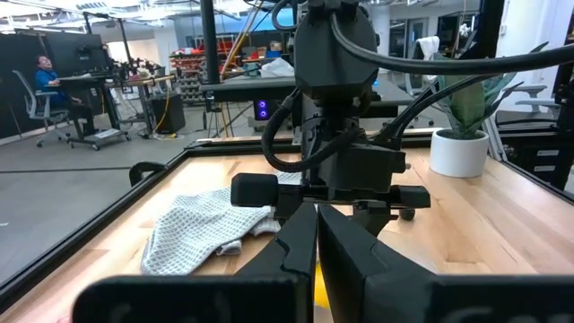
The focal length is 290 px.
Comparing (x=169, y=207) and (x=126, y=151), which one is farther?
(x=126, y=151)

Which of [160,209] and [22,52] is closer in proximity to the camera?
[160,209]

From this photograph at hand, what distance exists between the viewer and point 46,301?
0.316m

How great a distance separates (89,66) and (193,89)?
1.381 meters

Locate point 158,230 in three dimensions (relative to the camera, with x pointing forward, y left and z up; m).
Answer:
(0.408, 0.185, -0.093)

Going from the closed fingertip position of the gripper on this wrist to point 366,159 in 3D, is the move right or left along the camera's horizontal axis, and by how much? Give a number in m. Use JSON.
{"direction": "right", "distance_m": 0.046}

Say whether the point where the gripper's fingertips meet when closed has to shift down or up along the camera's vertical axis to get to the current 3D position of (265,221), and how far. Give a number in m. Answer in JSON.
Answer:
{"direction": "down", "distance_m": 0.068}

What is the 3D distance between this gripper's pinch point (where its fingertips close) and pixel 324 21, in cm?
15.7

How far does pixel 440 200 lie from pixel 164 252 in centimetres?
44.0

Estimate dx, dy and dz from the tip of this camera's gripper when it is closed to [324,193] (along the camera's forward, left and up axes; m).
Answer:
(0.147, -0.020, -0.007)

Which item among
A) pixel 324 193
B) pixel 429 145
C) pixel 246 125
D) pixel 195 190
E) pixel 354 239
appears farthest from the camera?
pixel 246 125

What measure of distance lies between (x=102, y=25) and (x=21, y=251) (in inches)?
154.08

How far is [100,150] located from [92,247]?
12.534ft

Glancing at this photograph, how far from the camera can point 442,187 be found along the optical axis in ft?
1.753

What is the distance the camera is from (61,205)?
90.37 inches

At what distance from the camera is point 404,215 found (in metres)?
0.441

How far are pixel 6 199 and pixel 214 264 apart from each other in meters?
3.104

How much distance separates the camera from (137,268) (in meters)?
0.368

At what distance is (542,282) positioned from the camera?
35 millimetres

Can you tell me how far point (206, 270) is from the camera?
1.183 feet

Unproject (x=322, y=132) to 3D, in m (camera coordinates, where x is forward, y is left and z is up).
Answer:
(0.260, -0.029, 0.028)

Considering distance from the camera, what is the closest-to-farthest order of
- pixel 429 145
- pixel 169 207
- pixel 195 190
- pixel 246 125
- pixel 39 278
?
pixel 39 278 < pixel 169 207 < pixel 195 190 < pixel 429 145 < pixel 246 125

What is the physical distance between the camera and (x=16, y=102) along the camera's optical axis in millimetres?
3866

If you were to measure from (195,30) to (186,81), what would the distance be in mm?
825

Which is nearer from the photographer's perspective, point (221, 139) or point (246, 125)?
point (221, 139)

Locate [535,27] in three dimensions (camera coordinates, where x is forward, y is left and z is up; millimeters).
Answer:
(3156, -2702, 1501)

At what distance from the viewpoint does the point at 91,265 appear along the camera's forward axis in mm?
380
